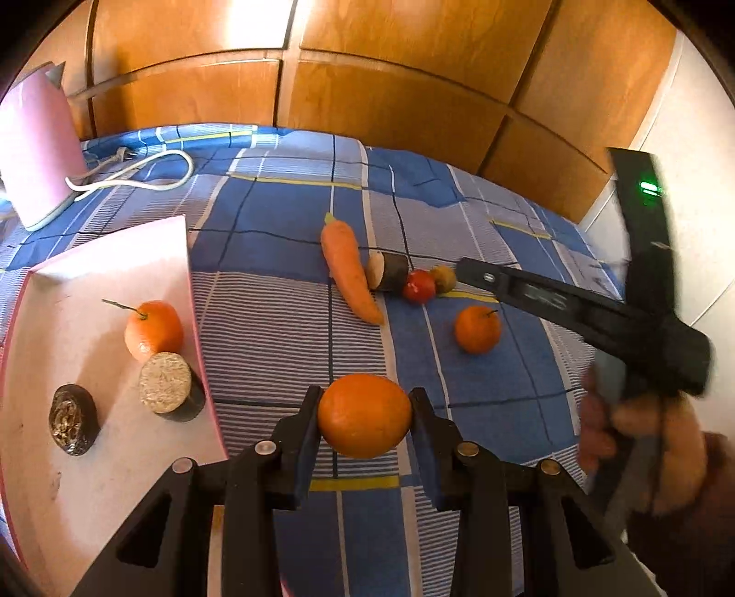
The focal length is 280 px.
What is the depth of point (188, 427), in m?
0.13
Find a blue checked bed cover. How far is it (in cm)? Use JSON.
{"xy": [276, 322], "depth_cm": 19.3}
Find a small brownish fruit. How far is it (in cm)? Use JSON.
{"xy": [443, 278], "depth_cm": 24.0}
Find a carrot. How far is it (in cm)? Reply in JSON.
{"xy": [352, 276], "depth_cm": 21.3}
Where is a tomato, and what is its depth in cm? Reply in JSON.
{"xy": [419, 287], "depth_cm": 22.5}
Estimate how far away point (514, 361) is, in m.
0.23
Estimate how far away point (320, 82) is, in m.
0.32
